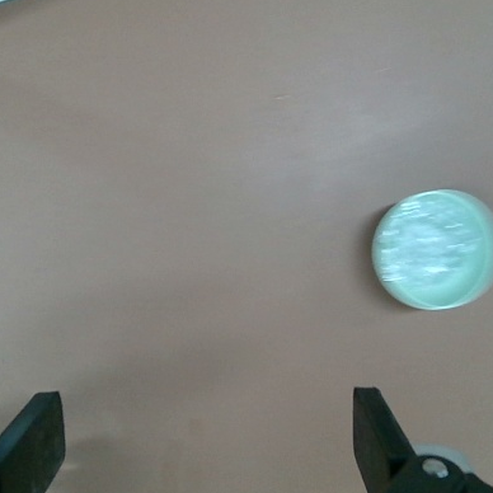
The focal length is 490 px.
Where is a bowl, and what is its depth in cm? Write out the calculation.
Location: (440, 249)
Edges: (428, 192), (447, 308)
Size in the image = √((447 − 428)² + (308 − 192)²) = 118 px
Physical size ≈ 13.5 cm
Depth = focal length × physical size ÷ size in the image = 490 × 13.5 ÷ 118 = 56.1 cm
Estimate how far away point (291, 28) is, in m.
0.595
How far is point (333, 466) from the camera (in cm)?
61.0
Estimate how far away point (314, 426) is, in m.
0.608
